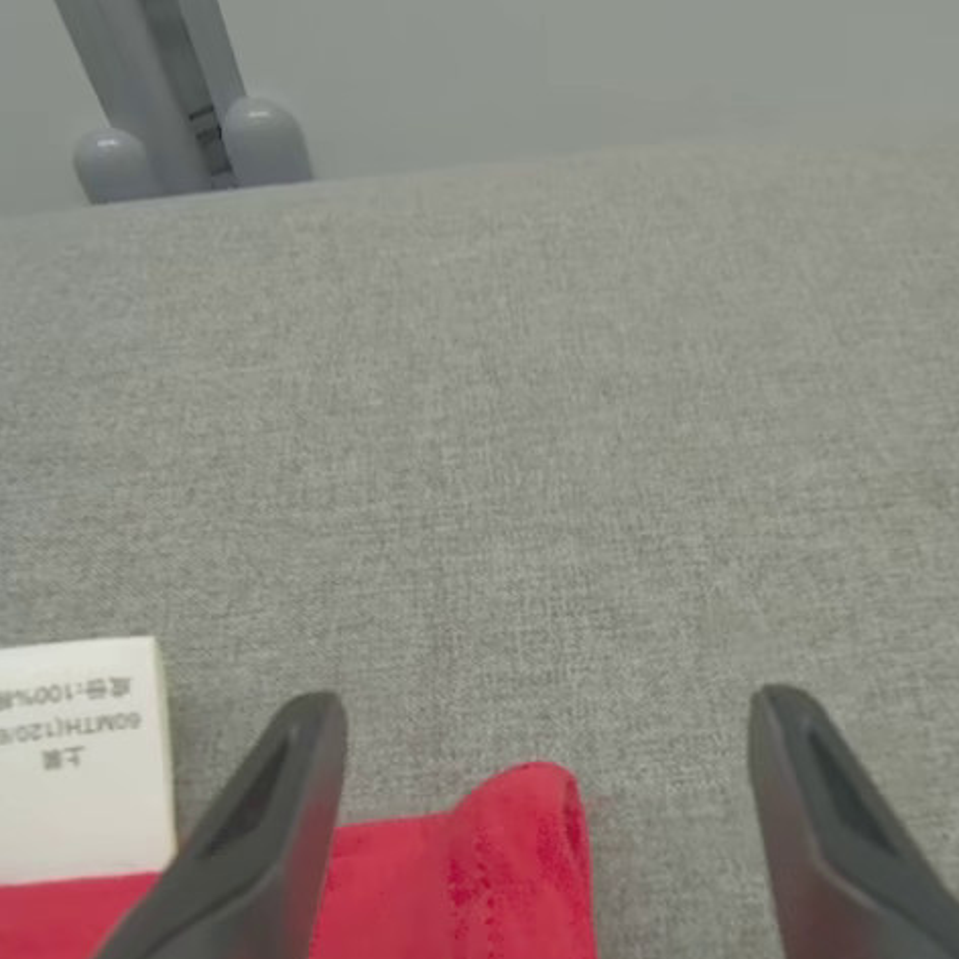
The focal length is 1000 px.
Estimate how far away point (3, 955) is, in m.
0.131
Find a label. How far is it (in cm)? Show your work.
Position in the image: (61, 706)
Edges: (58, 644), (79, 877)
Apparent span = √((79 - 58)² + (877 - 644)²) = 234 px
Actual span ≈ 3.1 cm
Distance from the camera = focal length × actual span / apparent span = 1000 × 3.1 / 234 = 13.2 cm
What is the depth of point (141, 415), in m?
0.197
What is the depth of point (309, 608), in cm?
16.4
